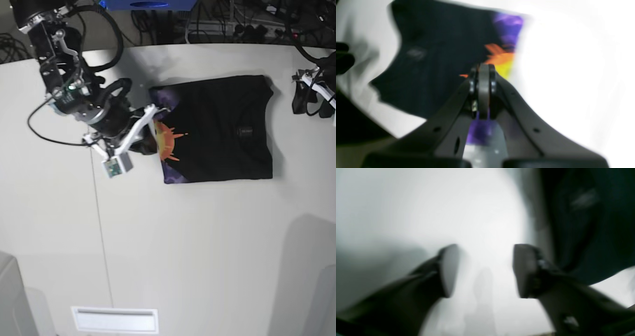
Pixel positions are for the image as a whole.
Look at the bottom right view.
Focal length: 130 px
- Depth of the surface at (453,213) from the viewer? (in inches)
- 7.2 in.
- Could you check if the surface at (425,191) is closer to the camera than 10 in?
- Yes.
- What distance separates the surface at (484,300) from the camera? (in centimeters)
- 17.9 cm.
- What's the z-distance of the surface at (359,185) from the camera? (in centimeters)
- 17.4 cm.
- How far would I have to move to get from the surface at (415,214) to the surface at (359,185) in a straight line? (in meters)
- 0.088 m.
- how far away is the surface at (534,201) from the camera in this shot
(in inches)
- 7.3 in.
